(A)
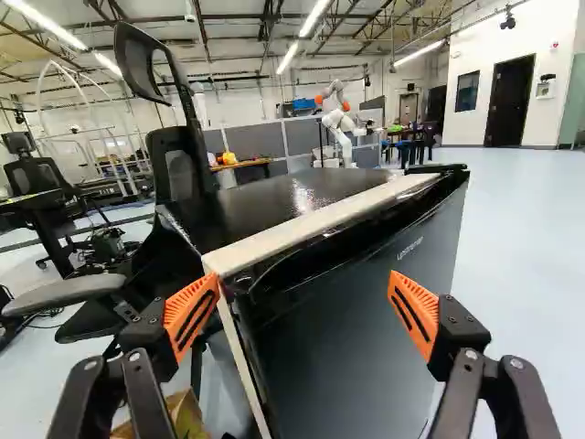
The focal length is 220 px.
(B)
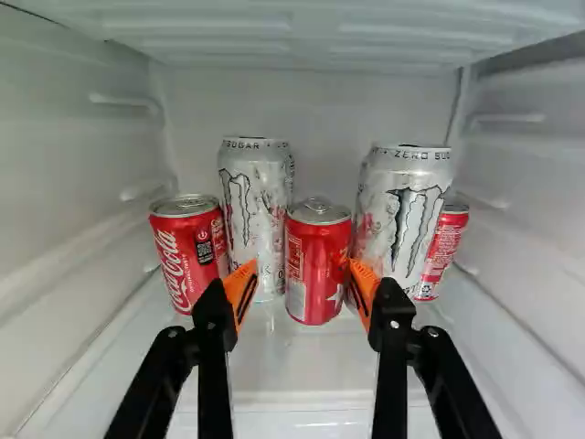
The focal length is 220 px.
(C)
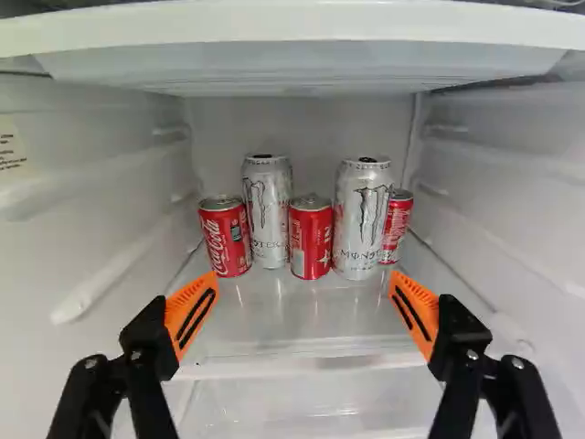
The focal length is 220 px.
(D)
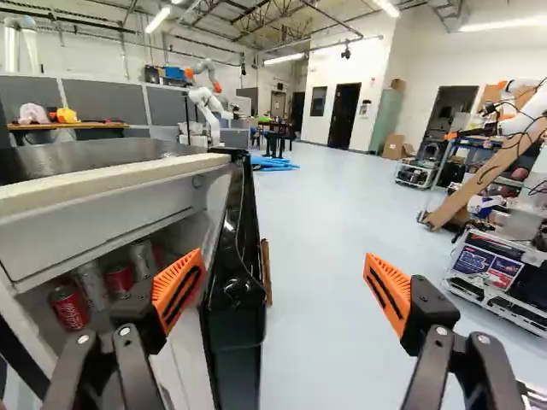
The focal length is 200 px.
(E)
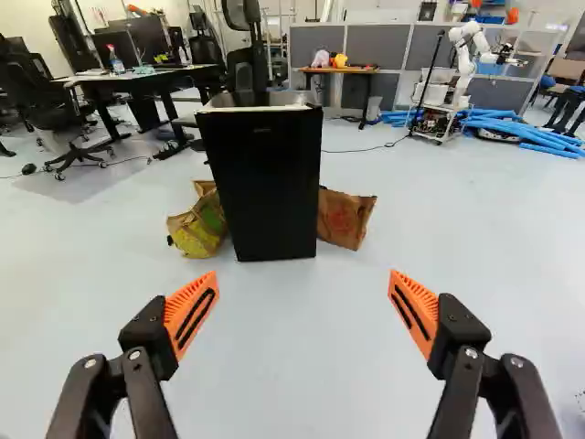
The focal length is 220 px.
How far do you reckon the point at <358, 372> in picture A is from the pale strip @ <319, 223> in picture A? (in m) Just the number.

0.2

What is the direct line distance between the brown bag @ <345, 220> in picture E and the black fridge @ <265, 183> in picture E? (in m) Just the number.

0.6

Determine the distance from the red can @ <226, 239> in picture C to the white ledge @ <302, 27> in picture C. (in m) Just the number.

0.2

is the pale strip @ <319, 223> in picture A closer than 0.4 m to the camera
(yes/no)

Yes.

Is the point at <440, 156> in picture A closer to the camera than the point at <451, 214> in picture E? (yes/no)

No.

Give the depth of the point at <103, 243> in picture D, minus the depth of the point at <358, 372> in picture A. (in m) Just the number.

0.1

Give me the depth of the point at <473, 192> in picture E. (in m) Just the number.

1.8

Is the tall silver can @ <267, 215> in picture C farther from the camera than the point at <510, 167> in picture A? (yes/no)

No.

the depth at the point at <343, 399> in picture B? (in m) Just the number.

0.3

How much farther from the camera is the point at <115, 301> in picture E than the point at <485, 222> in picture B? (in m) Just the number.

0.8

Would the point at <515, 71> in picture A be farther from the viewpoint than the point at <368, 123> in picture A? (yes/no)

Yes.

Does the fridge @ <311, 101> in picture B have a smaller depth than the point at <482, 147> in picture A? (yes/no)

Yes.

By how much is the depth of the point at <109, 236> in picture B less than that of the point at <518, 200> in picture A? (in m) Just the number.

2.1

